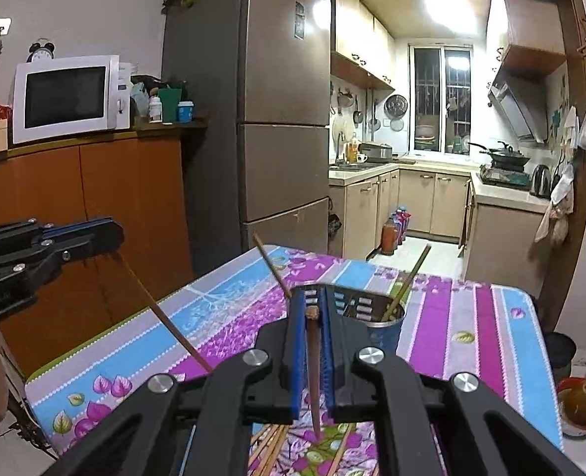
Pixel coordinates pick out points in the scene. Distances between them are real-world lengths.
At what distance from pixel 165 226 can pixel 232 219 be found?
0.254m

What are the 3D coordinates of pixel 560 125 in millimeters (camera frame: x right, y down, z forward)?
(1582, -659, 1187)

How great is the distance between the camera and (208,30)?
95.2 cm

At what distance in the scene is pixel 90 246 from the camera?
0.138 m

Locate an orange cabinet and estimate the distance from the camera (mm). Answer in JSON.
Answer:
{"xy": [79, 195], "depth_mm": 742}

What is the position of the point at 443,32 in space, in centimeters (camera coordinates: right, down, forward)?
(158.9, -220.6, 242.9)

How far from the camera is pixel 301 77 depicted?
3.648 ft

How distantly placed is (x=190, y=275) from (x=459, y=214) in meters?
2.624

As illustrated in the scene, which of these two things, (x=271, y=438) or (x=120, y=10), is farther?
(x=120, y=10)

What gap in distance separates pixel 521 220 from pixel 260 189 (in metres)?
1.351

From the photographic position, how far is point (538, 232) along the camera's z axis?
1178mm

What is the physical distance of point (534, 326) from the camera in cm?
44.7

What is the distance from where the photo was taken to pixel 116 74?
27.32 inches

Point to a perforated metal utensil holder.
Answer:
[376,314]

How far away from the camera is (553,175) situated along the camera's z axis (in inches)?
51.17

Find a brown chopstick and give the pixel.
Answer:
(314, 383)

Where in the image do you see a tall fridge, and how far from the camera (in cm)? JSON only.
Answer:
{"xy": [252, 105], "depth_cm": 95.1}

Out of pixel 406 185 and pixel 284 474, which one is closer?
pixel 284 474

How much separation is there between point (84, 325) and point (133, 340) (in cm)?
51.9

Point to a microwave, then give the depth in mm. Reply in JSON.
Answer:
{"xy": [66, 98], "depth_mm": 624}

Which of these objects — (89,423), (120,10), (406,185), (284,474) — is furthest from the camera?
(406,185)

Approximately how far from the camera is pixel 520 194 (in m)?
1.478
